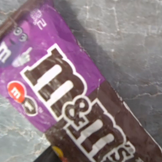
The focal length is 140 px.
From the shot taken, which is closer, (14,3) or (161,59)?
(161,59)

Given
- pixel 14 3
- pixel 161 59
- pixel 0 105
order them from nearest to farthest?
pixel 161 59 < pixel 14 3 < pixel 0 105

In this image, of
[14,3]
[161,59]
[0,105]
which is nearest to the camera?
[161,59]

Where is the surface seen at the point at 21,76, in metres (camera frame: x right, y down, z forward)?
(-0.028, -0.003, 0.084)

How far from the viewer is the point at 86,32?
88mm

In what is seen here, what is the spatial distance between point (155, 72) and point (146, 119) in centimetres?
3.0

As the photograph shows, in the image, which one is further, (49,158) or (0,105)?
(0,105)

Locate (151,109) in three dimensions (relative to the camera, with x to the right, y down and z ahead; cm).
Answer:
(4.5, 1.8, 8.7)

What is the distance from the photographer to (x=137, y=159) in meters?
0.080

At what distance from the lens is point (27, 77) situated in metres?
0.083

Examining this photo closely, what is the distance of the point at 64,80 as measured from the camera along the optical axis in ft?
0.257

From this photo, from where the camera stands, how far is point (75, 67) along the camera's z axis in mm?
77

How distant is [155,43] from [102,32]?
3.2 centimetres

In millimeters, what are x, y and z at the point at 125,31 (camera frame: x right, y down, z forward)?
(26, -27, 79)

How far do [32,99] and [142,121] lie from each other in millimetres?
66

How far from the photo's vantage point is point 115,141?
79 mm

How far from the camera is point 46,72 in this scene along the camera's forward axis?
8.0cm

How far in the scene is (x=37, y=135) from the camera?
0.121 m

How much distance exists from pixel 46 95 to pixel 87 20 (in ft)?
0.147

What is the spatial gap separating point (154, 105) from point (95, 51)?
0.161 feet

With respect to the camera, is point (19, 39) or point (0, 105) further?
point (0, 105)

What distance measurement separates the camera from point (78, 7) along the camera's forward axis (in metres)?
0.085
